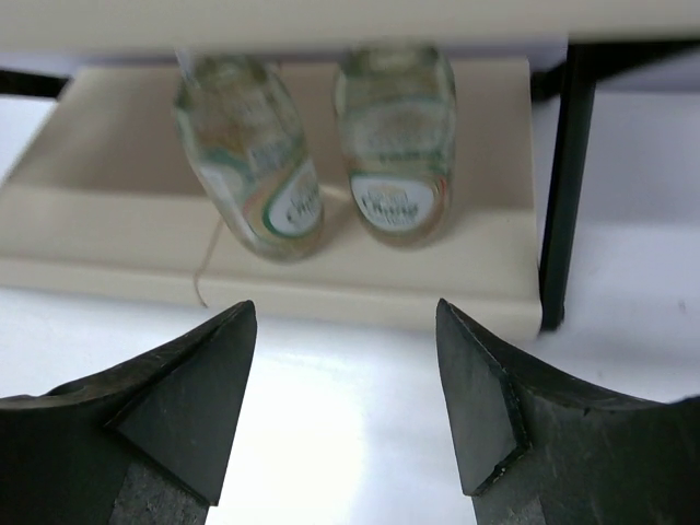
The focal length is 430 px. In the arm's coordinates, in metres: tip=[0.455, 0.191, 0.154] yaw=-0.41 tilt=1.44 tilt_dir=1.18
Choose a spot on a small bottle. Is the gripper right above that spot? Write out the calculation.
Small bottle: at (395, 90)
Going straight down, the gripper lands at: (386, 409)
Gap right in the image ≈ 0.024 m
Gap up in the image ≈ 0.106 m
Image right, in the arm's axes = (cos(yaw), sin(yaw)) = (cos(-0.41), sin(-0.41)) = (0.917, -0.399)
Image up, in the arm's axes = (-sin(yaw), cos(yaw)) = (0.399, 0.917)
Move = gap right × image right + gap up × image up = 0.024 × (0.917, -0.399) + 0.106 × (0.399, 0.917) = (0.064, 0.088) m
Goal = tip + move = (0.455, 0.191) + (0.064, 0.088) = (0.519, 0.279) m
Distance to move = √(0.064² + 0.088²) = 0.109 m
Lined up (within 0.02 m)? 0.109 ≥ 0.02, so no
